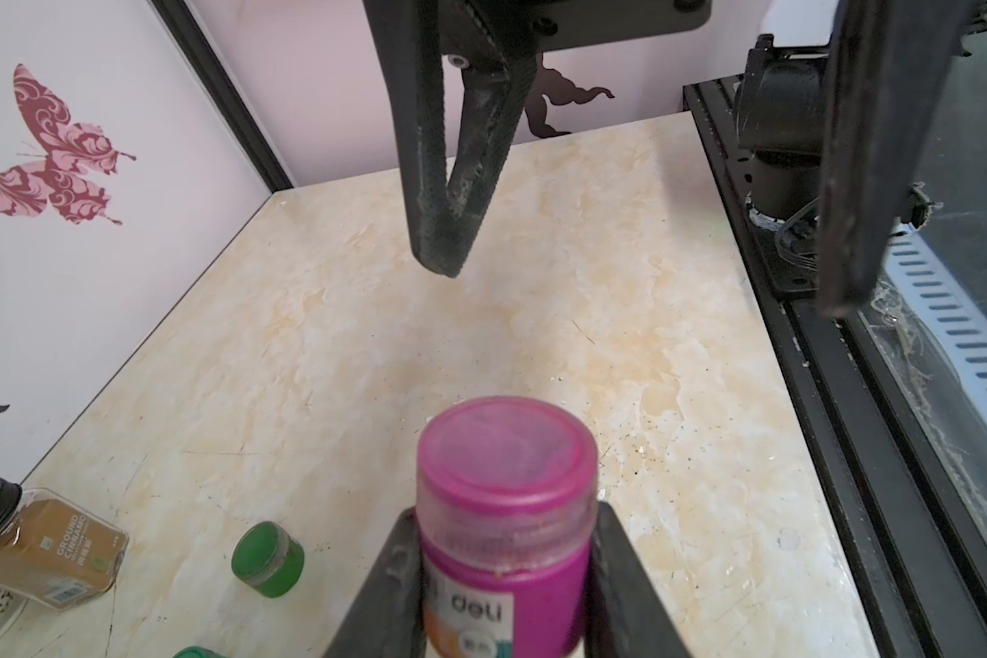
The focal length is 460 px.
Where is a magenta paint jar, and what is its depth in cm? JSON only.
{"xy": [508, 454], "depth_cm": 8.2}
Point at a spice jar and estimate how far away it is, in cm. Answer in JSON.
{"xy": [24, 540], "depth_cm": 30.5}
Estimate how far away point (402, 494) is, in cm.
34.0
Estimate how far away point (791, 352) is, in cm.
33.8
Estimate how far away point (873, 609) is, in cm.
22.9
